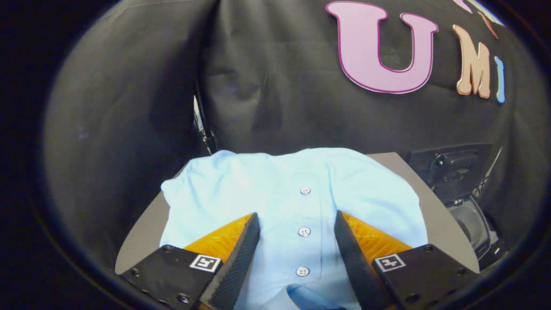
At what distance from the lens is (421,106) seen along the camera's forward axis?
35.4cm

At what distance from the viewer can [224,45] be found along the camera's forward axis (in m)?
0.357

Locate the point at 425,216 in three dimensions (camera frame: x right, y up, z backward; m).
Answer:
(0.150, -0.077, -0.119)

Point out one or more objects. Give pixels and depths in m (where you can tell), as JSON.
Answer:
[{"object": "black cloth wall", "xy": [277, 69], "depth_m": 0.388}, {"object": "dark washing machine", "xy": [458, 175]}, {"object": "grey table", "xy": [439, 218], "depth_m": 0.108}, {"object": "light blue buttoned shirt", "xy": [282, 197]}]

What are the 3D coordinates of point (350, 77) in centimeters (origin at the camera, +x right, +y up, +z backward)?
(18.1, 22.2, -36.6)

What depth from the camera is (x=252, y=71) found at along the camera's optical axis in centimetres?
39.6

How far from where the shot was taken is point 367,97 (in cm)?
38.7

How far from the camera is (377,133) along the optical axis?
0.440 m

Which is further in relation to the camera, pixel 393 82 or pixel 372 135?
pixel 372 135

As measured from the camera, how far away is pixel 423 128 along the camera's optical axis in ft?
1.290

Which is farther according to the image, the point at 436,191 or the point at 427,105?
the point at 427,105

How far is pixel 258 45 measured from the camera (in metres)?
0.355

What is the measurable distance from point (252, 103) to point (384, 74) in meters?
0.360

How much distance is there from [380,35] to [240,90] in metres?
0.403

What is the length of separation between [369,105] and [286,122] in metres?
0.235

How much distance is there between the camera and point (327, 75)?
378 mm

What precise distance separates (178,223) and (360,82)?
18.98 inches

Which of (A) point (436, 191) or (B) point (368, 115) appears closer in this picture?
(A) point (436, 191)
